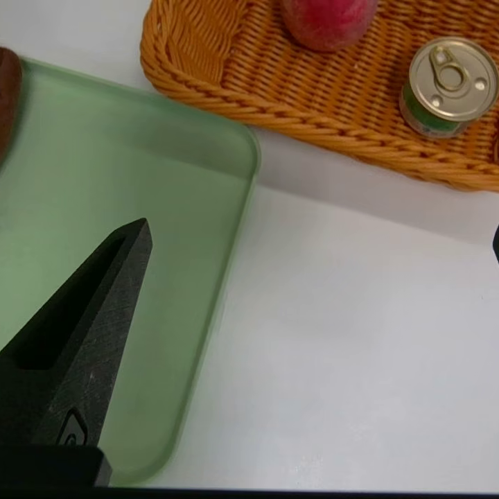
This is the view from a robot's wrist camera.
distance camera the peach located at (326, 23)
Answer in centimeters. 30.9cm.
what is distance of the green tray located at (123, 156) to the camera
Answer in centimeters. 33.8cm.
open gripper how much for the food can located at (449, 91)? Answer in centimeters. 6.3cm.
